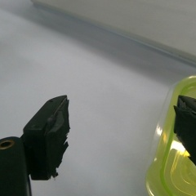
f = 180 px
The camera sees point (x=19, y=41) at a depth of 0.339 m.
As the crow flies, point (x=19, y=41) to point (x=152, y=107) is 0.275 m.
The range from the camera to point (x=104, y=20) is 0.286 m.
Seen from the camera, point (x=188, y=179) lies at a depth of 0.161 m.
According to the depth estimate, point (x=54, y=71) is 0.279 m from the camera.
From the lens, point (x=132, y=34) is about 0.259 m away.
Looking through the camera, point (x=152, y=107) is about 0.208 m away.
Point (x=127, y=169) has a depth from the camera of 0.184 m.
